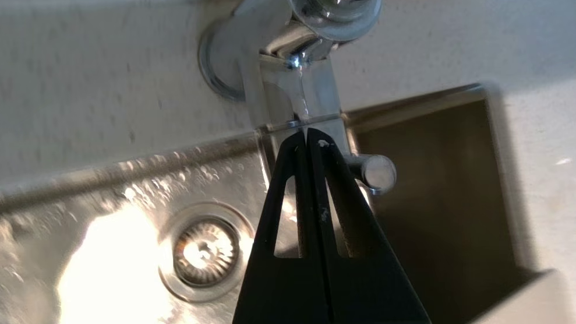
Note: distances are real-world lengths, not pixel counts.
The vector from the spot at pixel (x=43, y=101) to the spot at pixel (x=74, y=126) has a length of 22 mm.
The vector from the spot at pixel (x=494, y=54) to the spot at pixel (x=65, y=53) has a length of 380 mm.
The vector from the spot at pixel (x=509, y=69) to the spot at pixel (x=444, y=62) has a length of 85 mm.
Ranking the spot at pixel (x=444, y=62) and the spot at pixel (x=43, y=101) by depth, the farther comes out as the spot at pixel (x=444, y=62).
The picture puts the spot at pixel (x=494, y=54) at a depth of 383 mm.
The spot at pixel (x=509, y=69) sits 390 mm from the camera.
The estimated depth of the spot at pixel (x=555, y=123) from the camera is 416 mm.
